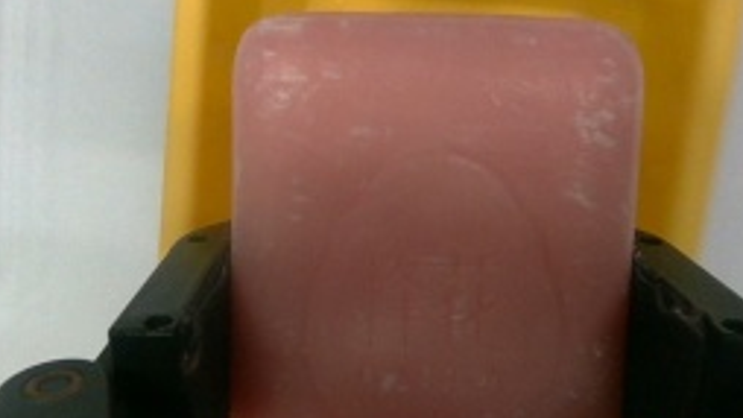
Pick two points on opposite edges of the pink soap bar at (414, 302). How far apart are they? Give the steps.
Actual size ≈ 5.0 cm
Opposite edges: (234, 299), (623, 306)
Size in pixels = √((623 − 234)² + (306 − 299)²) = 389 px
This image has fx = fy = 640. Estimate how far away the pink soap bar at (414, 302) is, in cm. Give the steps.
Depth = focal length × actual size ÷ size in pixels = 640 × 5.0 ÷ 389 = 8.2 cm
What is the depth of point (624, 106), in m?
0.08
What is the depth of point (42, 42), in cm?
15.0
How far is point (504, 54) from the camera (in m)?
0.08
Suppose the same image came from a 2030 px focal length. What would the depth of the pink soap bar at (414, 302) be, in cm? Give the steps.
Depth = focal length × actual size ÷ size in pixels = 2030 × 5.0 ÷ 389 = 26.1 cm
